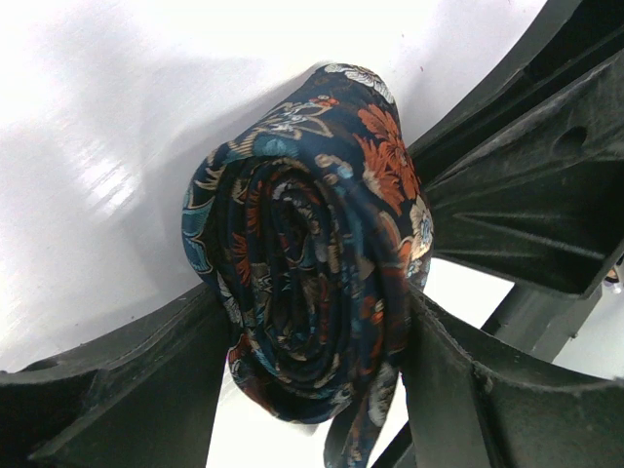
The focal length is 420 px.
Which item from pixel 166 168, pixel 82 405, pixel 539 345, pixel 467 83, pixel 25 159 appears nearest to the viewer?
pixel 82 405

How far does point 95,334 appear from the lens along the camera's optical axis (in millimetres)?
134

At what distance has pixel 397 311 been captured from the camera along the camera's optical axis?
0.111 m

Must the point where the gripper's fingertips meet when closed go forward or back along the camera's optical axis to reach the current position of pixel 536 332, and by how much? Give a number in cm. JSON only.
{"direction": "forward", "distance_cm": 20.4}

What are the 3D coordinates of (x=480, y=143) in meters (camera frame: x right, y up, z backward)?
(0.051, 0.027, -0.126)

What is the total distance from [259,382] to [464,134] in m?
0.102

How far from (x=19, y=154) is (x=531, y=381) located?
124mm

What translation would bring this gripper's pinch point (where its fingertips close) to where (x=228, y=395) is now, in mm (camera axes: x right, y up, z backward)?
(-34, -48, -25)

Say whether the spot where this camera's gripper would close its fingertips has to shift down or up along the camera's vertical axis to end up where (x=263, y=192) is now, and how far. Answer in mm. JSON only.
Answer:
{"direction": "up", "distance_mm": 30}

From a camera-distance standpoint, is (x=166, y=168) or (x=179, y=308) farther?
(x=166, y=168)

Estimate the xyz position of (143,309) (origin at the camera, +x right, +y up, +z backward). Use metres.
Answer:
(-0.056, -0.025, -0.141)

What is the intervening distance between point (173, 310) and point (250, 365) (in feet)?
0.129

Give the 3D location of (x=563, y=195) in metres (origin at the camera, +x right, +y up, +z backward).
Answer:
(0.075, 0.011, -0.123)

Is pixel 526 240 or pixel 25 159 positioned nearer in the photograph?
pixel 25 159

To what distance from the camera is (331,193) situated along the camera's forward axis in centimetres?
10.4

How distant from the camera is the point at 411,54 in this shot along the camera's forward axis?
0.578ft

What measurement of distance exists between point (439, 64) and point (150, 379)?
17.2 cm

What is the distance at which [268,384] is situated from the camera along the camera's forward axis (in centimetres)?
13.6

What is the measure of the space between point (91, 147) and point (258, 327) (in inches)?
2.74

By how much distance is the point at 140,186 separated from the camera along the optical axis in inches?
5.07

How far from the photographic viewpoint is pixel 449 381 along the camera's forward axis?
7.8 cm

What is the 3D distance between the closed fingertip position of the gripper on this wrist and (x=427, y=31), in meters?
0.118

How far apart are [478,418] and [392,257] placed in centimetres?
4.8

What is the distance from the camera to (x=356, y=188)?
0.339 ft

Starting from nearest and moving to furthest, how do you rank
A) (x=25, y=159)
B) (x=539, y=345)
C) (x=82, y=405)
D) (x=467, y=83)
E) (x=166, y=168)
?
(x=82, y=405), (x=25, y=159), (x=166, y=168), (x=467, y=83), (x=539, y=345)

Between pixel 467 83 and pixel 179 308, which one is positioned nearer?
pixel 179 308

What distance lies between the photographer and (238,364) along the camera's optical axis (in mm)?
139
